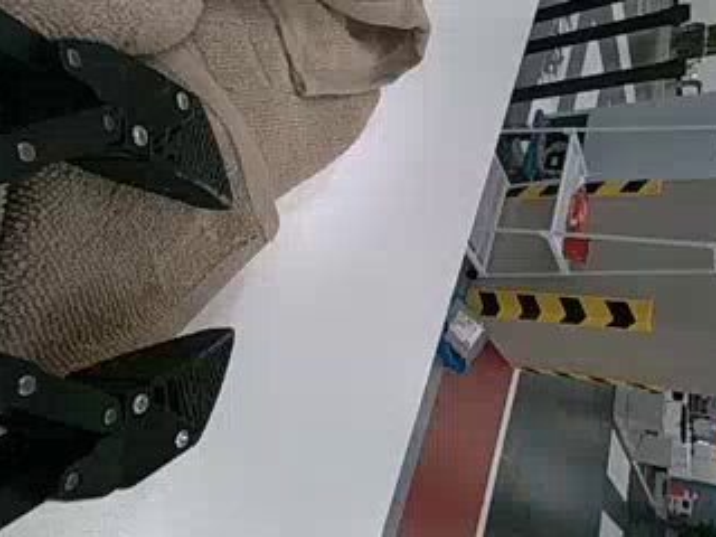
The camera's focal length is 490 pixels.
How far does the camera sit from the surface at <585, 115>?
2470 millimetres.
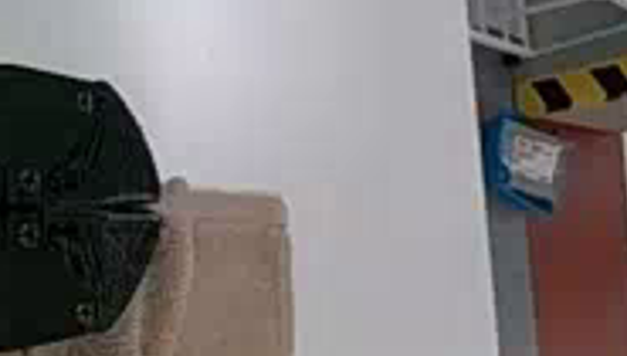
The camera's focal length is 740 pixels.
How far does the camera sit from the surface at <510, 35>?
2046 millimetres.
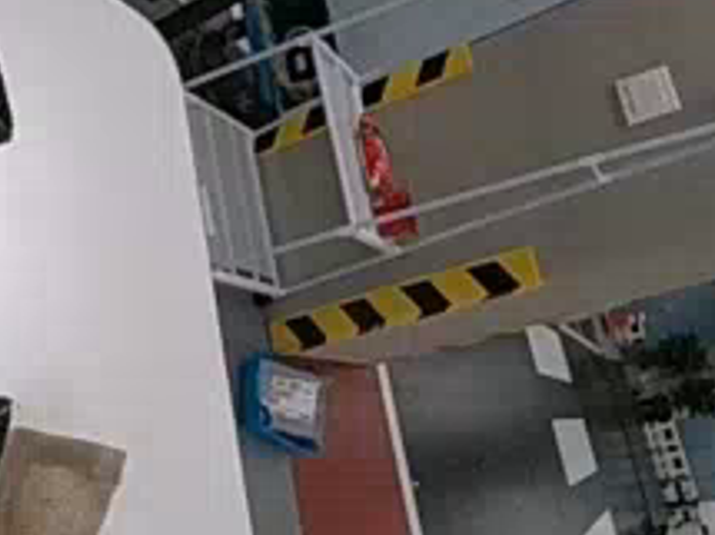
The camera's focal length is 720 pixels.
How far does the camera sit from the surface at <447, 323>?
2212 millimetres.
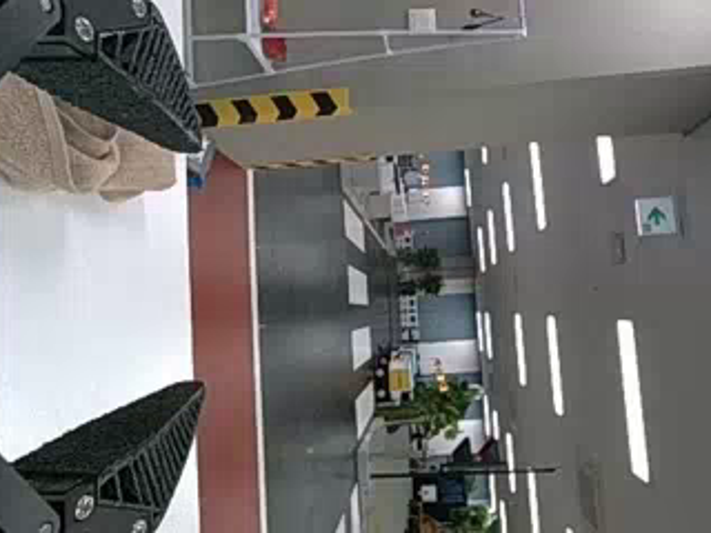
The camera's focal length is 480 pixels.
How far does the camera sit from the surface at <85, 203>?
456 millimetres.
